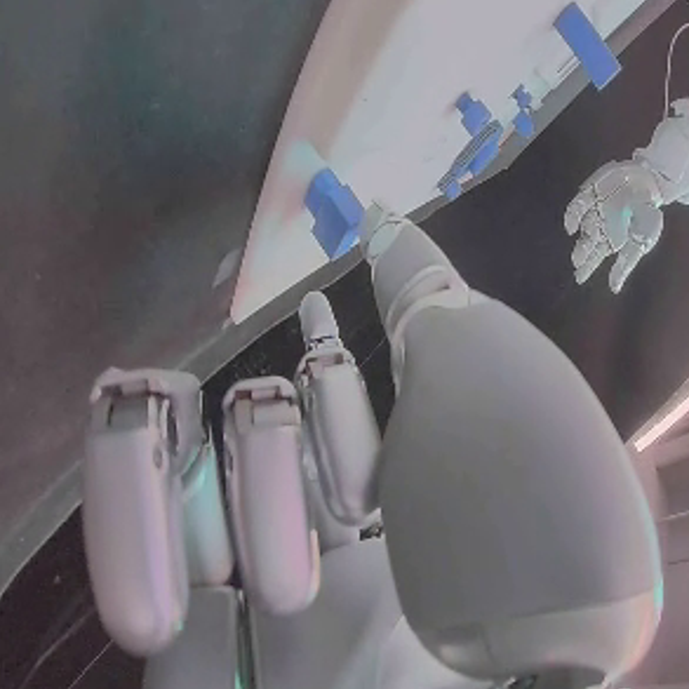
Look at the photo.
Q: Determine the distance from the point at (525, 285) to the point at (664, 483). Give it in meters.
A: Approximately 2.509 meters.
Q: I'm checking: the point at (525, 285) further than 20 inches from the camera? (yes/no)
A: Yes.
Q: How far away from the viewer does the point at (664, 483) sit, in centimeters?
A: Approximately 171.0 centimeters.
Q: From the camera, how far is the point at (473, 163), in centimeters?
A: Approximately 25.1 centimeters.
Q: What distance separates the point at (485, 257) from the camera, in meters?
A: Approximately 1.003 meters.
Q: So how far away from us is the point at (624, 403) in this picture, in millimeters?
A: Approximately 943 millimeters.
